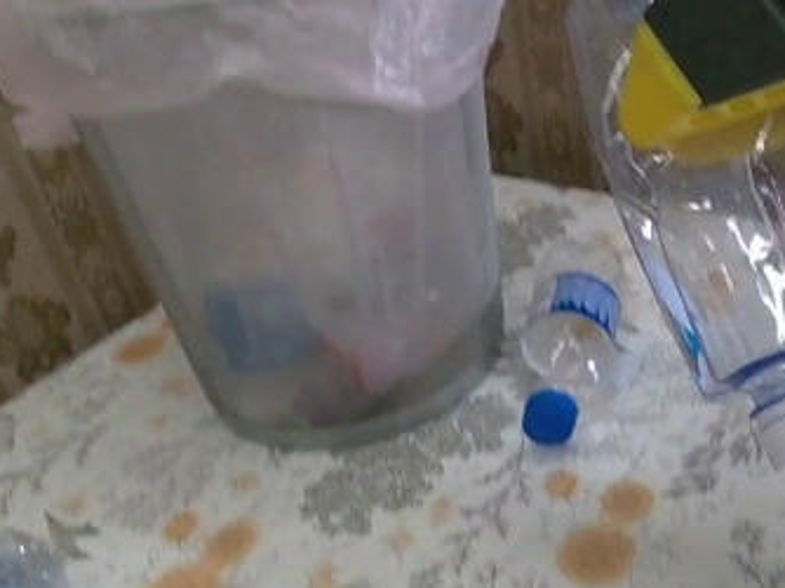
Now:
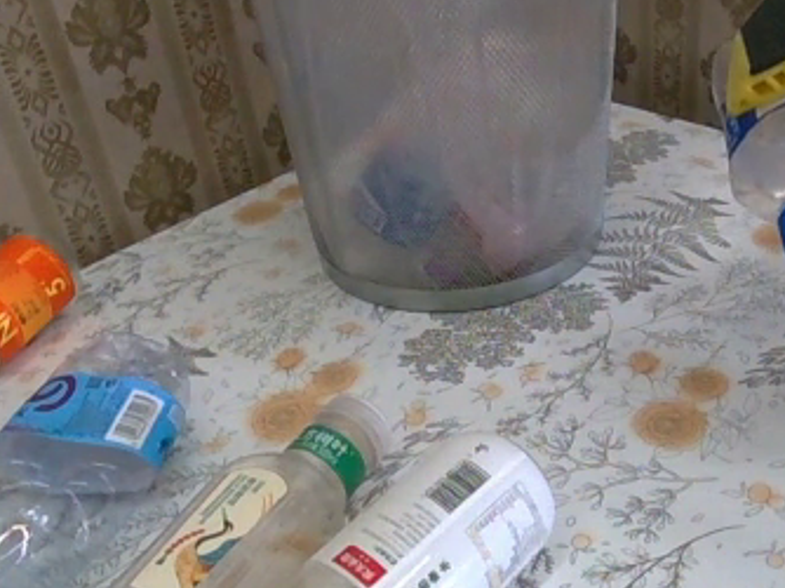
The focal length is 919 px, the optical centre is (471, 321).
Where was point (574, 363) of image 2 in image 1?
[488, 493]
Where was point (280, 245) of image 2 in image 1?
[166, 386]
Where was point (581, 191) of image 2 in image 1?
[466, 302]
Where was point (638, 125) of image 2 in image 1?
[533, 201]
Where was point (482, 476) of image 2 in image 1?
out of view
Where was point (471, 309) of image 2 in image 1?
[373, 440]
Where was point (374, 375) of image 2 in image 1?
[274, 535]
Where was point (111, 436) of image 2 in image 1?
out of view
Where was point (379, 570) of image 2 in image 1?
out of view
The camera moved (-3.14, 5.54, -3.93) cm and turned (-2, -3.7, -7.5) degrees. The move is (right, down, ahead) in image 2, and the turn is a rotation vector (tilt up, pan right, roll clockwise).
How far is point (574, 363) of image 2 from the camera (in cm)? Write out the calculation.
Same point in image 1: (488, 493)
Lens distortion: small
Corrected for the turn = (488, 493) rotated by (2, 3.7, 7.5) degrees = (527, 465)
Parallax in y = 465 - 363 = 102 px
Pixels from centre = 465 - 321 = 144 px
Depth = (focal length · move down - pixels from centre · move ahead) / parallax = (919 · 5.54 - 144 · (-3.93)) / 102 = (5091.26 - (-565.92)) / 102 = 5657.18 / 102 = 55.5 cm
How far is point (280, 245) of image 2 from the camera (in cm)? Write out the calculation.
Same point in image 1: (166, 386)
Lens distortion: small
Corrected for the turn = (166, 386) rotated by (2, 3.7, 7.5) degrees = (227, 317)
Parallax in y = 317 - 245 = 72 px
Pixels from centre = 317 - 321 = -4 px
Depth = (focal length · move down - pixels from centre · move ahead) / parallax = (919 · 5.54 - (-4) · (-3.93)) / 72 = (5091.26 - 15.72) / 72 = 5075.54 / 72 = 70.5 cm
